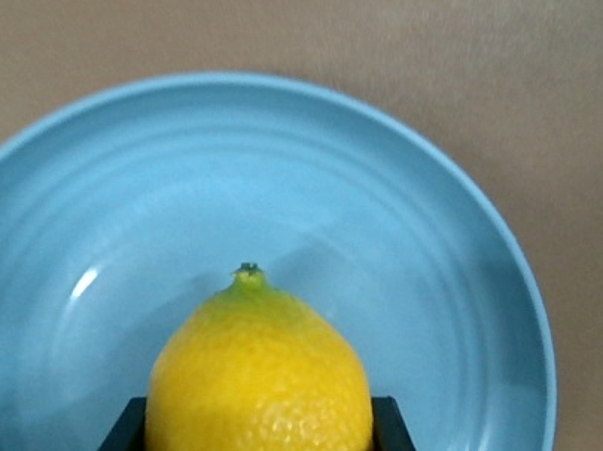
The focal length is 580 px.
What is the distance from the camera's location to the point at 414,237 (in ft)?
0.571

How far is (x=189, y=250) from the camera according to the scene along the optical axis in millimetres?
174

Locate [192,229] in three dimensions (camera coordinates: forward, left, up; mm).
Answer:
(173, 33, -1)

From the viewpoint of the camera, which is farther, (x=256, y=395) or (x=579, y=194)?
(x=579, y=194)

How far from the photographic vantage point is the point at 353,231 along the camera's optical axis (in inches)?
6.90

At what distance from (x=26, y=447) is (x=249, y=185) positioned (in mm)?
104

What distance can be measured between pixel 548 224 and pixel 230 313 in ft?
0.380

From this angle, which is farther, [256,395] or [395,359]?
[395,359]

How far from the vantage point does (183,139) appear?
16.5 centimetres

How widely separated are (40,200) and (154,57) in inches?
2.17

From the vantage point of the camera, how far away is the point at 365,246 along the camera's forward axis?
0.176 metres

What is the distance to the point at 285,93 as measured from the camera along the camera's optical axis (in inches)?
6.10

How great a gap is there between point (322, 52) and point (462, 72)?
0.046 meters

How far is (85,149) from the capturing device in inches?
6.34

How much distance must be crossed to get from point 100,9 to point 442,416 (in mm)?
166

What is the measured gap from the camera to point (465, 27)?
0.183m

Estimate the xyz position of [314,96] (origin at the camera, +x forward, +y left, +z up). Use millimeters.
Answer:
(154, -4, 35)

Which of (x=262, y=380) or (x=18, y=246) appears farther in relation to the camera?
(x=18, y=246)

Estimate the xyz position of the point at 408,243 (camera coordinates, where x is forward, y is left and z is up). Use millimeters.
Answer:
(175, -32, -5)

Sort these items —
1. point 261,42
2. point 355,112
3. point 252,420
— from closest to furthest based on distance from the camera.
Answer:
point 252,420, point 355,112, point 261,42

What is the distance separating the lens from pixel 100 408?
17.7 centimetres

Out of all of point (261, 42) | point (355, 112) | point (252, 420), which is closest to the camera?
point (252, 420)

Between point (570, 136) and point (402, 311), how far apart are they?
8.2 centimetres
